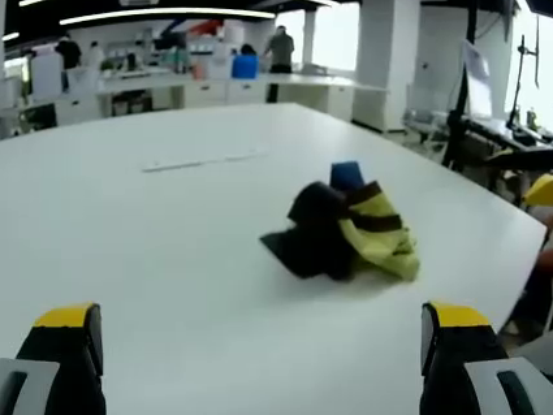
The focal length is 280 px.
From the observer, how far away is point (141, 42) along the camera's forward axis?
496.4 centimetres

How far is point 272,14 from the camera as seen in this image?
5.830m

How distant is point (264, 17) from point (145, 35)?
310.0cm

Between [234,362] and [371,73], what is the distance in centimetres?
477.8

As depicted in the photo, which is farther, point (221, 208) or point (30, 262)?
point (221, 208)

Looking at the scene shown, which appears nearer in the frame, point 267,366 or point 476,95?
point 267,366

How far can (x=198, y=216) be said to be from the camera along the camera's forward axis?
39.4 centimetres

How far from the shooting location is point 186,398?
0.170m

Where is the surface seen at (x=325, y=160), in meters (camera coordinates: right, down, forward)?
(0.117, -0.109, 0.636)

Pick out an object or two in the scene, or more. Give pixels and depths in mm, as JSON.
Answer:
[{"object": "white table", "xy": [93, 236], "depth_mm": 324}, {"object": "garment", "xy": [345, 232], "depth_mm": 286}]

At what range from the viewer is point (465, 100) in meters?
0.730

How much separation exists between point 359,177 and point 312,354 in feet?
0.756

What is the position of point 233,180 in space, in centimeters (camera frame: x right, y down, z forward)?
(-7.9, -5.0, 50.6)

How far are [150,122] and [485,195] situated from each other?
1044 millimetres

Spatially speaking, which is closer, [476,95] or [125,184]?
[125,184]

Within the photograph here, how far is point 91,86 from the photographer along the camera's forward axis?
5.828ft

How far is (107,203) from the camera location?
397 millimetres

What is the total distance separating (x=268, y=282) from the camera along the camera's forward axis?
0.966 feet
